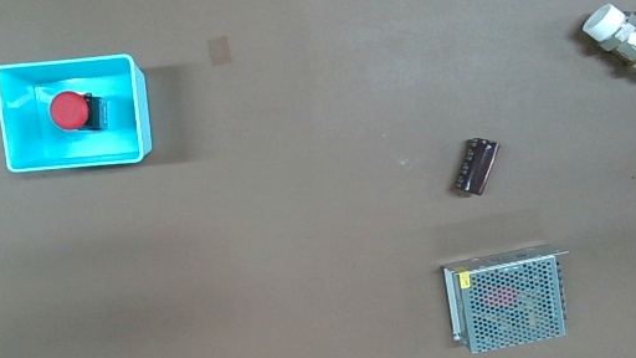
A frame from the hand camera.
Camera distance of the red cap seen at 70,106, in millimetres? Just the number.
477
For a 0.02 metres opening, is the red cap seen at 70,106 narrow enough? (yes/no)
no
